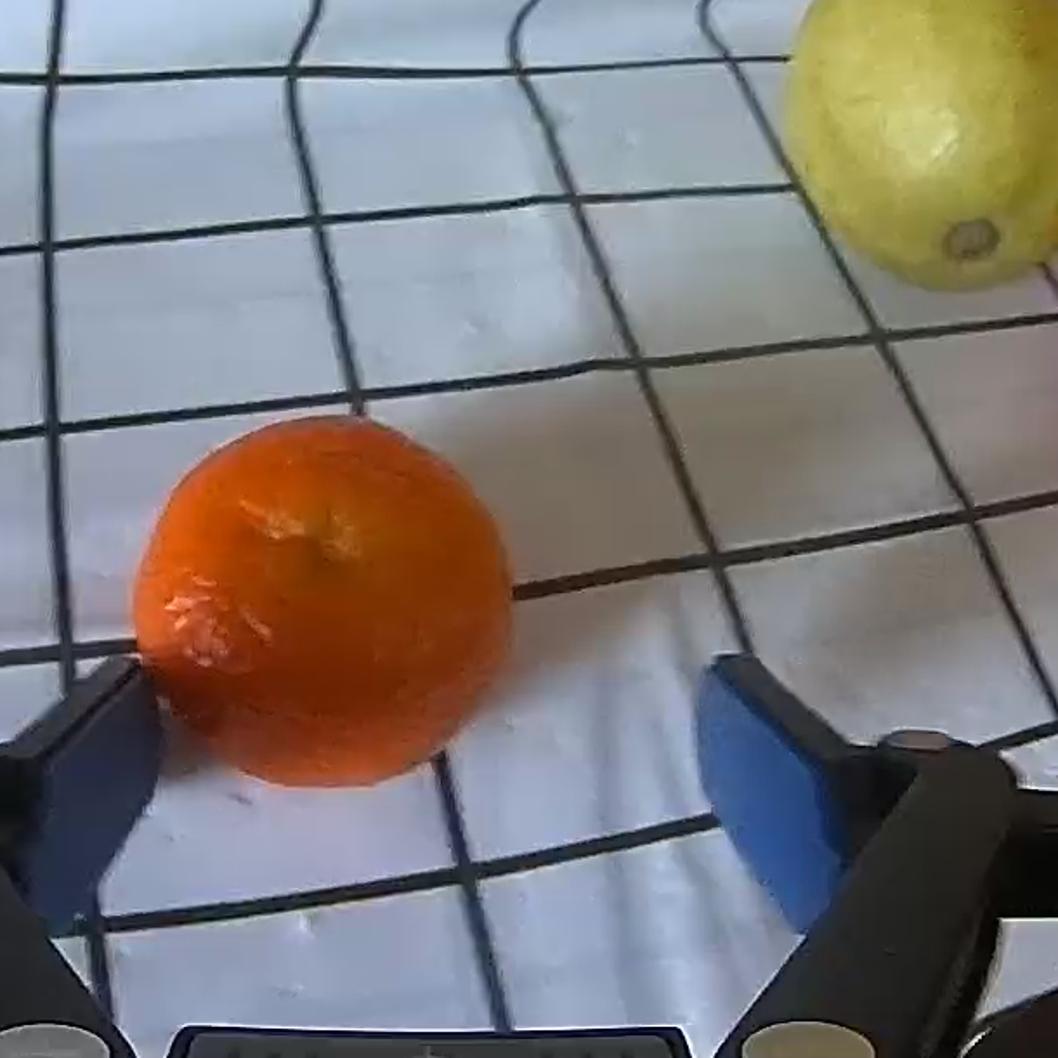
> Looking at the picture, what's the actual width of the orange seen at <318, 602>? Reply in plain English.
Best guess: 4.3 centimeters.
> I'm wondering how far the orange seen at <318, 602> is from the yellow-green fruit seen at <944, 94>. Reply in plain English.
Approximately 12.8 centimeters.
